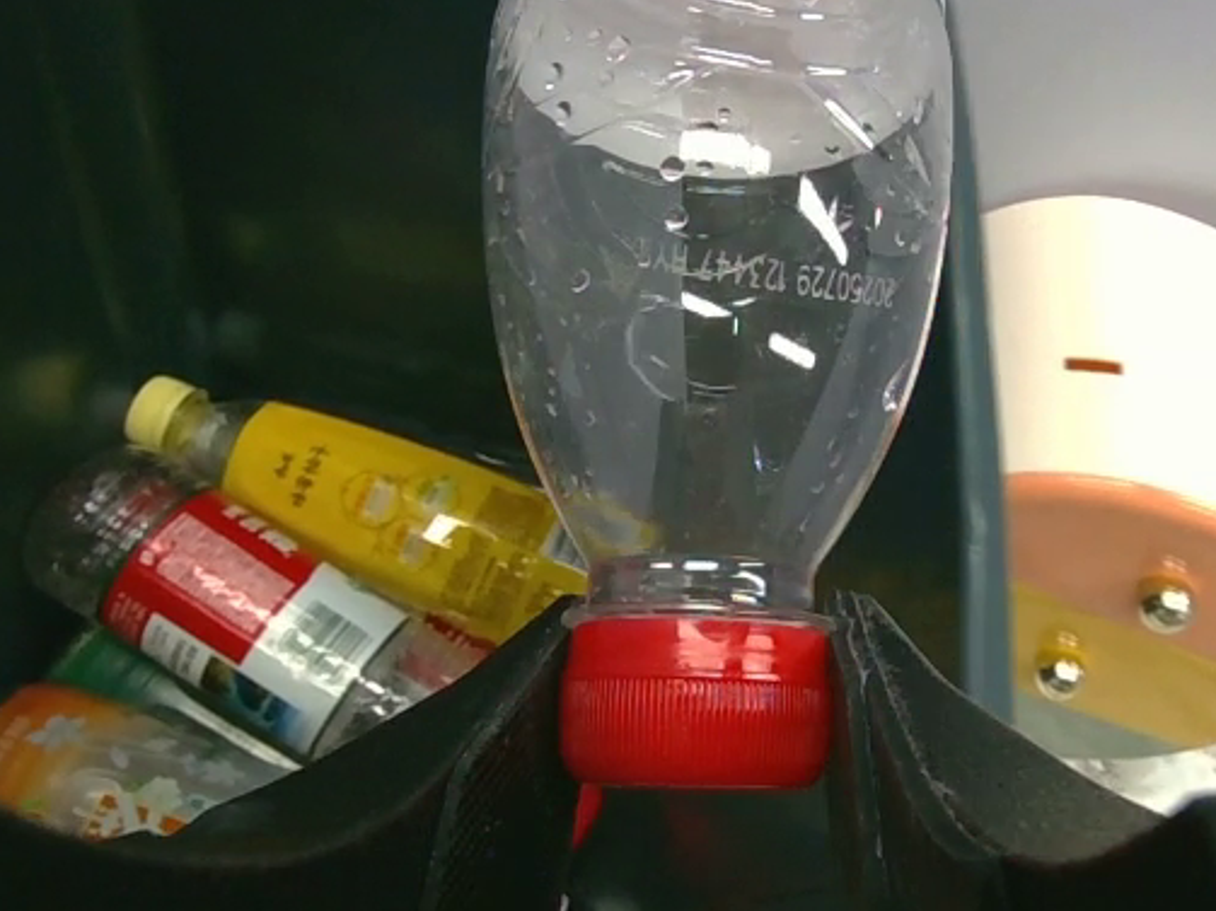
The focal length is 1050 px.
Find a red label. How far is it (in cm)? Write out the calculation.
Position in the image: (216, 569)
Edges: (146, 539), (261, 633)
Apparent size = sqrt((261 - 146)^2 + (633 - 539)^2) = 149 px
True size: about 5.2 cm
Depth = focal length * true size / apparent size = 1050 * 5.2 / 149 = 36.6 cm
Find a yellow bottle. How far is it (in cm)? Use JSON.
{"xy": [443, 532], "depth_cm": 41.6}
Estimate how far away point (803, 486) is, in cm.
12.2
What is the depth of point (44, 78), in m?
0.312
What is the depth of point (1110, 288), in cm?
43.8
